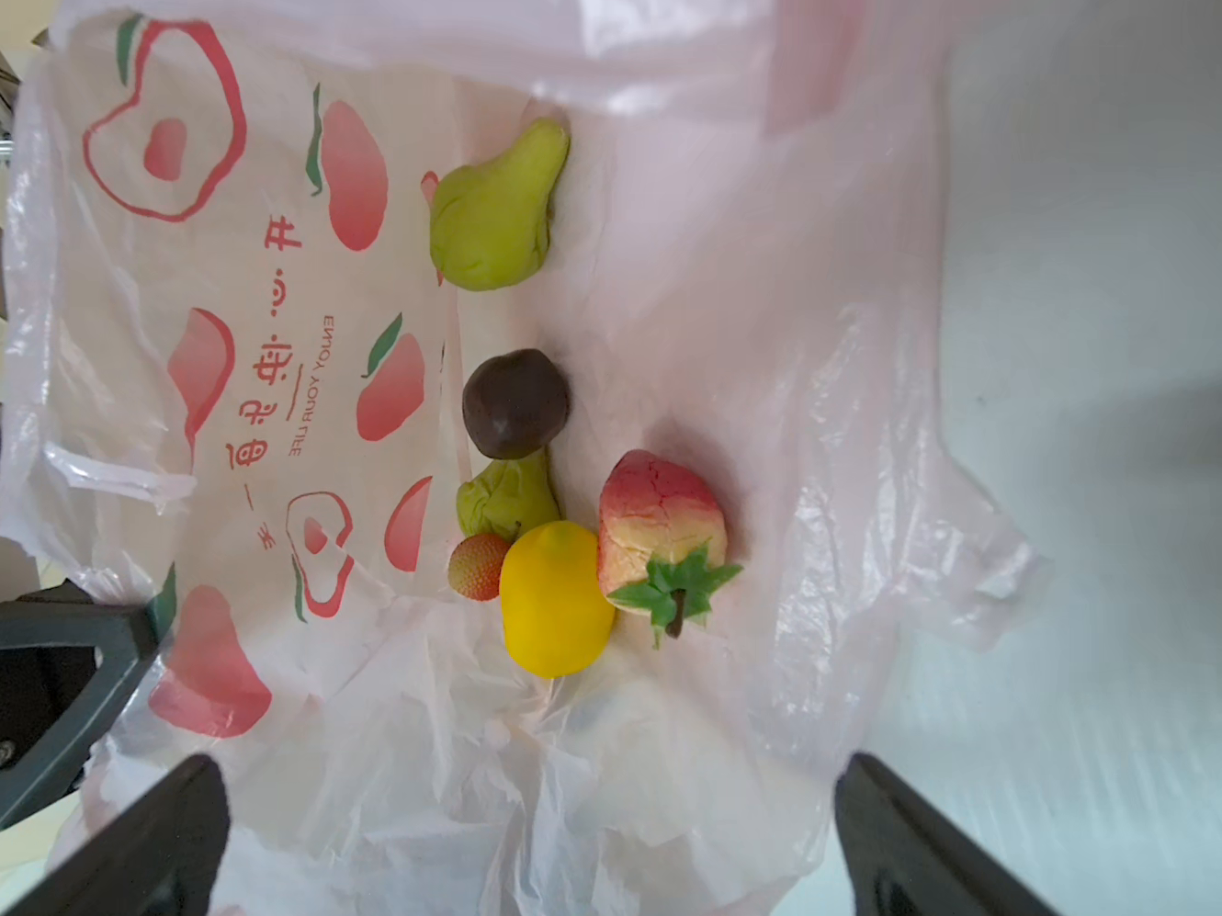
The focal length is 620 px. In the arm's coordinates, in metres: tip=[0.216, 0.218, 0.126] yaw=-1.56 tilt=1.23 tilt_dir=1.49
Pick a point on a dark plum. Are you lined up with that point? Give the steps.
Dark plum: pixel (515, 401)
Spot straight below the gripper: (1045, 608)
Gap right in the picture ≈ -0.238 m
Gap up in the picture ≈ -0.028 m, after correcting for the viewing angle (in raw pixels, the point is above the landing spot)
Picture right, in the arm's axes = (cos(yaw), sin(yaw)) = (cos(-1.56), sin(-1.56)) = (0.011, -1.000)
Picture up, in the arm's axes = (-sin(yaw), cos(yaw)) = (1.000, 0.011)
Move = gap right * picture right + gap up * picture up = -0.238 * (0.011, -1.000) + (-0.028) * (1.000, 0.011) = (-0.031, 0.238) m
Goal = tip + move = (0.216, 0.218) + (-0.031, 0.238) = (0.185, 0.456) m
Distance to move = sqrt((-0.031)^2 + 0.238^2) = 0.240 m
Lined up (within 0.02 m)? 0.240 >= 0.02, so no
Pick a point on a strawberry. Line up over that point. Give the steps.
Strawberry: pixel (659, 519)
Spot straight below the gripper: (1045, 608)
Gap right in the picture ≈ -0.099 m
Gap up in the picture ≈ -0.025 m, after correcting for the viewing angle (in raw pixels, the point is above the landing spot)
Picture right, in the arm's axes = (cos(yaw), sin(yaw)) = (cos(-1.56), sin(-1.56)) = (0.011, -1.000)
Picture up, in the arm's axes = (-sin(yaw), cos(yaw)) = (1.000, 0.011)
Move = gap right * picture right + gap up * picture up = -0.099 * (0.011, -1.000) + (-0.025) * (1.000, 0.011) = (-0.026, 0.099) m
Goal = tip + move = (0.216, 0.218) + (-0.026, 0.099) = (0.190, 0.317) m
Distance to move = sqrt((-0.026)^2 + 0.099^2) = 0.102 m
Lined up to begin with (within 0.02 m)? 0.102 >= 0.02, so no
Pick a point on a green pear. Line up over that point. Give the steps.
Green pear: pixel (499, 212)
Spot straight below the gripper: (1045, 608)
Gap right in the picture ≈ -0.263 m
Gap up in the picture ≈ 0.063 m
Picture right, in the arm's axes = (cos(yaw), sin(yaw)) = (cos(-1.56), sin(-1.56)) = (0.011, -1.000)
Picture up, in the arm's axes = (-sin(yaw), cos(yaw)) = (1.000, 0.011)
Move = gap right * picture right + gap up * picture up = -0.263 * (0.011, -1.000) + 0.063 * (1.000, 0.011) = (0.060, 0.264) m
Goal = tip + move = (0.216, 0.218) + (0.060, 0.264) = (0.276, 0.482) m
Distance to move = sqrt(0.060^2 + 0.264^2) = 0.271 m
Lined up to begin with (within 0.02 m)? 0.271 >= 0.02, so no
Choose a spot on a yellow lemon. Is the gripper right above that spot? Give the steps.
Yellow lemon: pixel (554, 601)
Spot straight below the gripper: (1045, 608)
Gap right in the picture ≈ -0.183 m
Gap up in the picture ≈ -0.113 m
Picture right, in the arm's axes = (cos(yaw), sin(yaw)) = (cos(-1.56), sin(-1.56)) = (0.011, -1.000)
Picture up, in the arm's axes = (-sin(yaw), cos(yaw)) = (1.000, 0.011)
Move = gap right * picture right + gap up * picture up = -0.183 * (0.011, -1.000) + (-0.113) * (1.000, 0.011) = (-0.115, 0.182) m
Goal = tip + move = (0.216, 0.218) + (-0.115, 0.182) = (0.101, 0.400) m
Distance to move = sqrt((-0.115)^2 + 0.182^2) = 0.215 m
Lined up (within 0.02 m)? 0.215 >= 0.02, so no
